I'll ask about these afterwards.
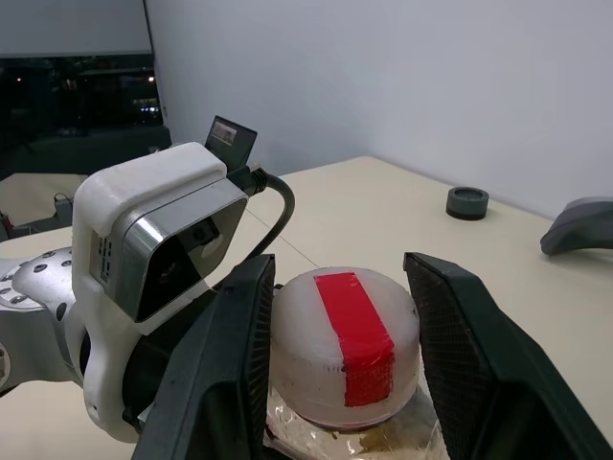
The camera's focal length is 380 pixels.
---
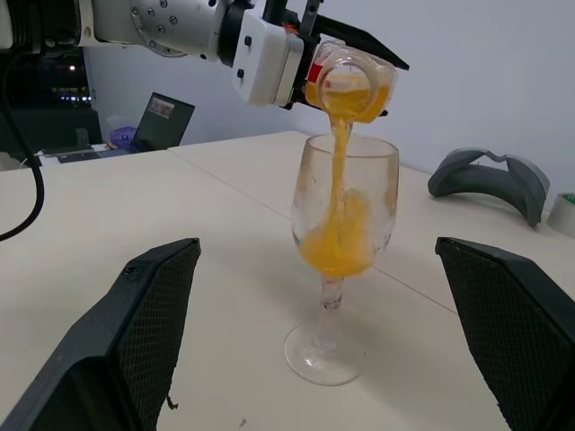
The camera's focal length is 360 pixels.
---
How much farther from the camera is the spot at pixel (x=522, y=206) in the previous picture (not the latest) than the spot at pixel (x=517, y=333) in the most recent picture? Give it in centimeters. 51.7 cm
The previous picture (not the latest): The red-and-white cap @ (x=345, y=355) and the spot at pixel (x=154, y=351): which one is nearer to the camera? The red-and-white cap @ (x=345, y=355)
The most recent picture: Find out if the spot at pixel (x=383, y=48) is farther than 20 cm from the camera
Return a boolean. True
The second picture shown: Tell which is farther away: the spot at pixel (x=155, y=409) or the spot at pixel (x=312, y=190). The spot at pixel (x=312, y=190)
